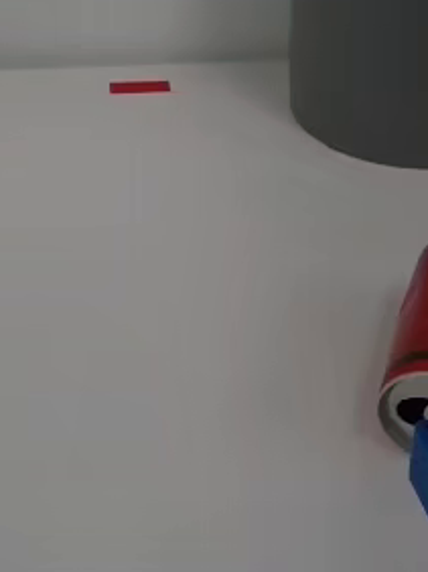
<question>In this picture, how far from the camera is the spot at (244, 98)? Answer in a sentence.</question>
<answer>The spot at (244, 98) sits about 58.7 cm away.</answer>
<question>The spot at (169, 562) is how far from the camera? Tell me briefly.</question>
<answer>Estimated at 30.3 cm.</answer>
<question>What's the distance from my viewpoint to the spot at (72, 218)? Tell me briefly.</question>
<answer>Roughly 46.4 cm from the viewpoint.</answer>
